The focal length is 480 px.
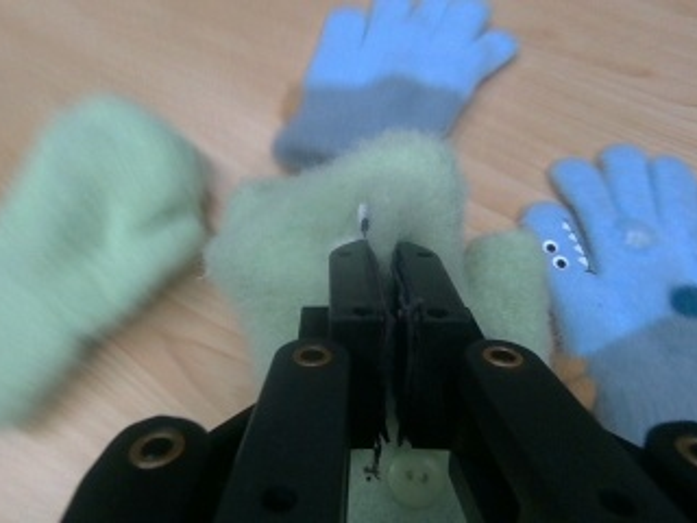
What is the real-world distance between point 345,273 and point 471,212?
0.370 ft

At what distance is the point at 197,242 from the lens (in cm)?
15.9

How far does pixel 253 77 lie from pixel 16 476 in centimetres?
17.8

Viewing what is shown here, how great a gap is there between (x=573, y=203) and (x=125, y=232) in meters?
0.166

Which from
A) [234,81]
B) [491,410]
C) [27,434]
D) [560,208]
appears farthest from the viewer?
[234,81]

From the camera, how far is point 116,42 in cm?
22.2

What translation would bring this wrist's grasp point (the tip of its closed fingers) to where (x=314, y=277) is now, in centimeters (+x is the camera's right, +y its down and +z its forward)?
(-1.4, -0.2, 1.0)

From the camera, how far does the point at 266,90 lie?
21.3cm

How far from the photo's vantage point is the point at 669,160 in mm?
198

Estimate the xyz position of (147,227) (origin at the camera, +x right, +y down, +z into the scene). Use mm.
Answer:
(-67, -11, 155)

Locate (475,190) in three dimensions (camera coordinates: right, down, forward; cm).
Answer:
(5.2, -2.9, 19.5)

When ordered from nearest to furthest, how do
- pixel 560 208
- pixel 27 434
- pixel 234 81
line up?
pixel 27 434 < pixel 560 208 < pixel 234 81

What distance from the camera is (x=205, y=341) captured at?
162 mm

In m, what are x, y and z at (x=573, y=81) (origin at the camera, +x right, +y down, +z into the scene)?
(0.106, -0.085, 0.225)

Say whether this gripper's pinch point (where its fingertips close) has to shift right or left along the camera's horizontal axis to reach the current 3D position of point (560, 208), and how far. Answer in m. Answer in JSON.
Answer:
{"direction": "right", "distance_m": 0.077}

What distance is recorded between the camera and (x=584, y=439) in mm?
55

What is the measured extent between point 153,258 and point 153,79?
106 mm

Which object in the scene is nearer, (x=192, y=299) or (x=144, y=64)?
(x=192, y=299)

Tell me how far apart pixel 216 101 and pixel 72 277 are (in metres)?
0.103

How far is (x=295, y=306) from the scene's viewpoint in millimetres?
122

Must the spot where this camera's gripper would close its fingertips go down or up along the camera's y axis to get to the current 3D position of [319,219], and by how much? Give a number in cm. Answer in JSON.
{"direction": "up", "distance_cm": 1.8}

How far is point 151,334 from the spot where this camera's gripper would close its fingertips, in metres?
0.090

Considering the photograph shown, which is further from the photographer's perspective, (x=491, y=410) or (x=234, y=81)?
(x=234, y=81)

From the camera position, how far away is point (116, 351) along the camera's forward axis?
0.158 meters

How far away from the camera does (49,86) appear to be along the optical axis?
208mm

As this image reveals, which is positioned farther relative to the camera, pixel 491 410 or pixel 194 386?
pixel 194 386

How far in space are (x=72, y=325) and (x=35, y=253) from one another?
27mm
